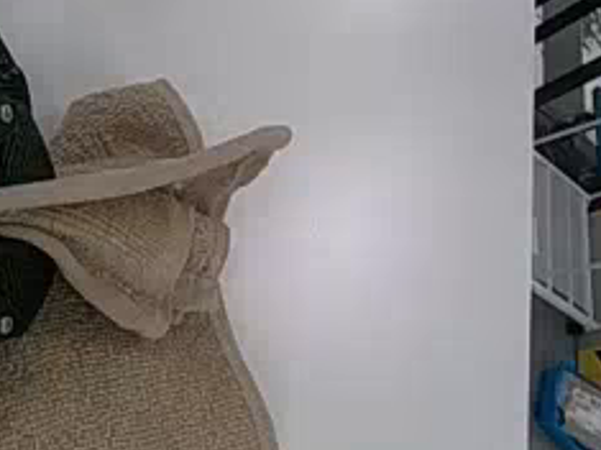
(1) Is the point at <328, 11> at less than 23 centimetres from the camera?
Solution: no
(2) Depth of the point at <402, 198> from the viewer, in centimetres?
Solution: Depth: 38.2 centimetres.
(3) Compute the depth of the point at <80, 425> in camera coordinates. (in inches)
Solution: Close to 7.7 inches.
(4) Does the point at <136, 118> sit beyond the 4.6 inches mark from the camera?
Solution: yes
